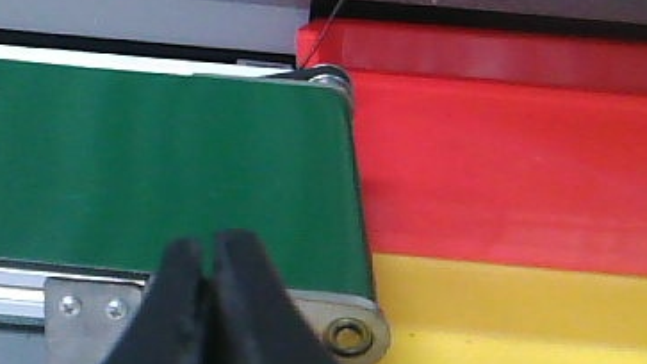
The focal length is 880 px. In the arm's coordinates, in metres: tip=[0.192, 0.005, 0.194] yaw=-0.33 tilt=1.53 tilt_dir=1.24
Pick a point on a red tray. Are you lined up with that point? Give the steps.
Red tray: pixel (548, 148)
Where the gripper would land if it went straight down: below the image
Error right in the image ≈ 0.199 m
Error up in the image ≈ 0.362 m
Image right, in the arm's axes = (cos(yaw), sin(yaw)) = (cos(-0.33), sin(-0.33)) = (0.946, -0.324)
Image up, in the arm's axes = (-sin(yaw), cos(yaw)) = (0.324, 0.946)
Move = error right × image right + error up × image up = 0.199 × (0.946, -0.324) + 0.362 × (0.324, 0.946) = (0.306, 0.278) m
Target = tip + move = (0.192, 0.005) + (0.306, 0.278) = (0.498, 0.283) m
Length of the move = √(0.306² + 0.278²) = 0.413 m
Lined up (within 0.02 m)? 0.413 ≥ 0.02, so no
